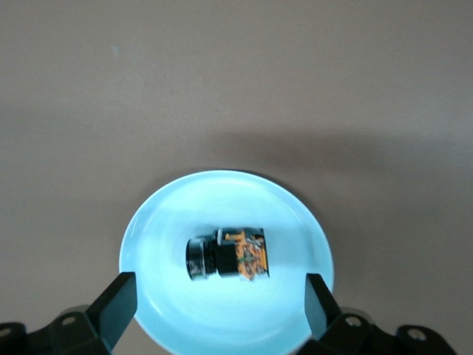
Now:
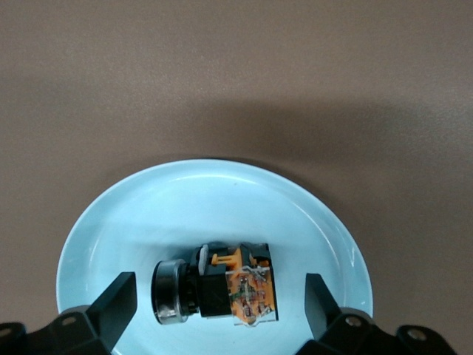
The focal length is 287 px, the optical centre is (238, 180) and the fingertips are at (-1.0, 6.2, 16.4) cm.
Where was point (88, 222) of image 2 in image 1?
[144, 211]
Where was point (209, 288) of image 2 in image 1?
[224, 254]
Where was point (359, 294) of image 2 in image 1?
[324, 263]
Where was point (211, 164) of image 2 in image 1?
[225, 174]
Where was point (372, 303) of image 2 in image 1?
[333, 271]
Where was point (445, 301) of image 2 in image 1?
[388, 271]
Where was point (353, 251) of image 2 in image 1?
[319, 233]
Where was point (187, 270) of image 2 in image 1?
[209, 244]
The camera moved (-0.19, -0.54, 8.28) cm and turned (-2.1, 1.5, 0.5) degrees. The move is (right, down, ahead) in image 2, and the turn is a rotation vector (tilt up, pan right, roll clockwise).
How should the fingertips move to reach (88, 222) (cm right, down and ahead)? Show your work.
In image 1: (144, 211)
Lens distortion: small
Without the rotation = (144, 211) rotated by (2.1, -1.5, -0.5) degrees = (136, 201)
Disparity in x = 136 - 88 = 48 px
Pixels from centre = 136 - 238 = -102 px
Depth = (focal length * move right - pixels from centre * move ahead) / disparity = (287 * (-0.19) - (-102) * 8.28) / 48 = (-54.53 - (-844.56)) / 48 = 790.03 / 48 = 16.5 cm
Right of the camera = (x - centre x) * depth / focal length = (88 - 238) * 16.5 / 287 = -8.6 cm
Down from the camera = (y - centre y) * depth / focal length = (222 - 180) * 16.5 / 287 = 2.4 cm
Offset = (right, down, depth) - fingertips = (-8.6, 2.4, 16.5) - (-1.0, 6.2, 16.4) = (-7.6, -3.8, 0.1) cm
Is that point where the fingertips would close? no
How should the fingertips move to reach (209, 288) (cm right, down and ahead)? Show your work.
In image 1: (224, 254)
Lens distortion: small
Without the rotation = (224, 254) rotated by (2.1, -1.5, -0.5) degrees = (217, 243)
Disparity in y = 243 - 288 = -45 px
Pixels from centre = 243 - 180 = 63 px
Depth = (focal length * move down - pixels from centre * move ahead) / disparity = (287 * (-0.54) - 63 * 8.28) / (-45) = (-154.98 - 521.64) / (-45) = -676.62 / (-45) = 15.0 cm
Right of the camera = (x - centre x) * depth / focal length = (209 - 238) * 15.0 / 287 = -1.5 cm
Down from the camera = (y - centre y) * depth / focal length = (288 - 180) * 15.0 / 287 = 5.6 cm
Offset = (right, down, depth) - fingertips = (-1.5, 5.6, 15.0) - (-1.0, 6.2, 16.4) = (-0.5, -0.6, -1.4) cm
Is that point where the fingertips would close? yes
